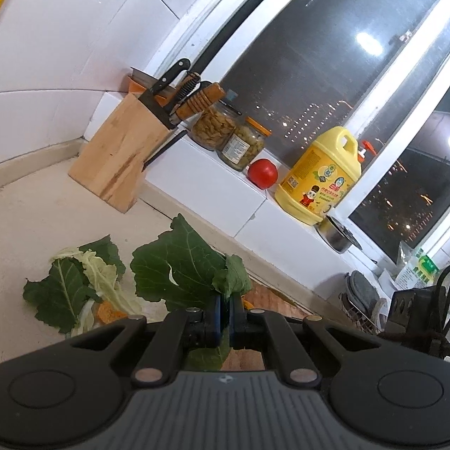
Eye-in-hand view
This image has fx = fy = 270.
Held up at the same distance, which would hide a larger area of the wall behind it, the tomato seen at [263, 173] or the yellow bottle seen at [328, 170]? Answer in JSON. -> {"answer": "the yellow bottle"}
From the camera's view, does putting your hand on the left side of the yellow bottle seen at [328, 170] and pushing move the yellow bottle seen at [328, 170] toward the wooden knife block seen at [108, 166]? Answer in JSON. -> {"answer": "no"}
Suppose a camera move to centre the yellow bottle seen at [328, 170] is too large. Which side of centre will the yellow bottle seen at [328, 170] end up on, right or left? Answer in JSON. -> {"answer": "left"}
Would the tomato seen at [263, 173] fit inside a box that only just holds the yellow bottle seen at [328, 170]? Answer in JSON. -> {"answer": "yes"}
